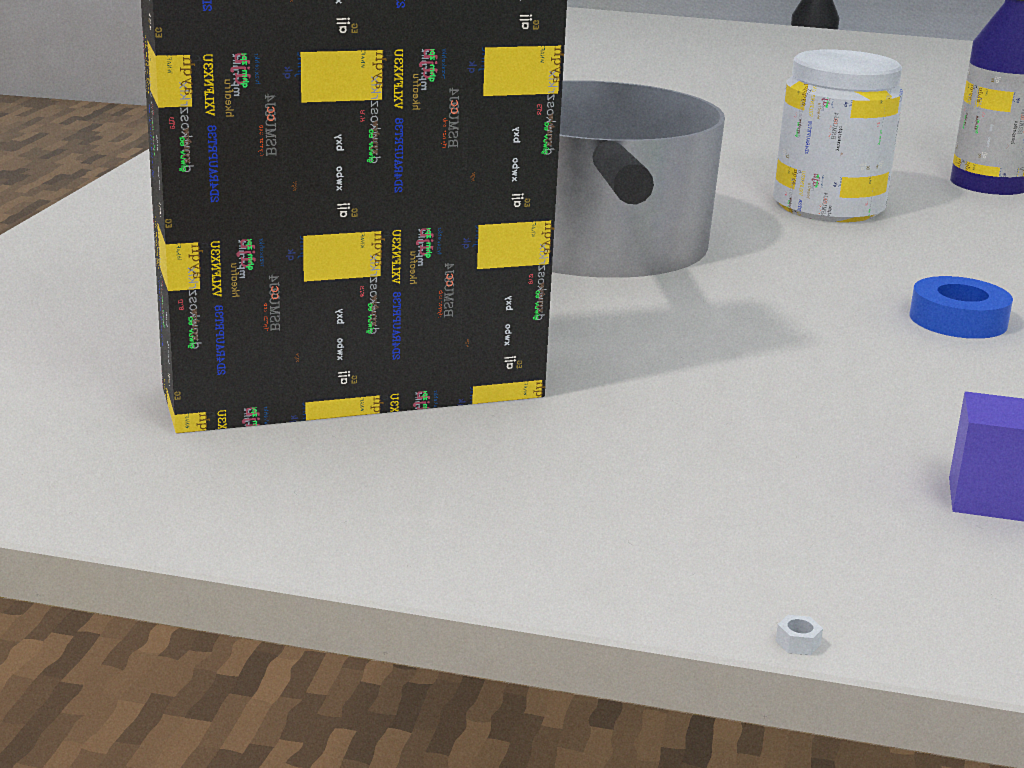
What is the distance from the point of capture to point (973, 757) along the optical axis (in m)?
0.607

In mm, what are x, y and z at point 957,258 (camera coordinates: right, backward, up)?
(320, -1091, 90)

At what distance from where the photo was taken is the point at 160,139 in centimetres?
71.7

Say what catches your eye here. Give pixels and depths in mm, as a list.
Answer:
- jar (838, 135): 1124 mm

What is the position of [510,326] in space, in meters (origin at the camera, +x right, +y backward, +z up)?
(-0.001, -0.816, 0.031)

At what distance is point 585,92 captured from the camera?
113.6 cm

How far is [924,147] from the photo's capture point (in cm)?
137.2

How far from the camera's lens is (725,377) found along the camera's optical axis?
877 millimetres

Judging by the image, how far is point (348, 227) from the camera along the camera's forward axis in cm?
76.4

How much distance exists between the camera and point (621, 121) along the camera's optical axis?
1.142m

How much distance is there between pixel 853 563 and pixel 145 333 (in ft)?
1.449

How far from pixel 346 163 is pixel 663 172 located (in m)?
0.310

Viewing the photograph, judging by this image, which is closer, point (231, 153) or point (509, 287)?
point (231, 153)

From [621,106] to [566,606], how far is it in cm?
58.0

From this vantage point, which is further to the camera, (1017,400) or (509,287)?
(509,287)

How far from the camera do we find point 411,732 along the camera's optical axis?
1.842 metres

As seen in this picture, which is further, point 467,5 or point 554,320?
point 554,320

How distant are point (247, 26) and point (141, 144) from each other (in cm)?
359.4
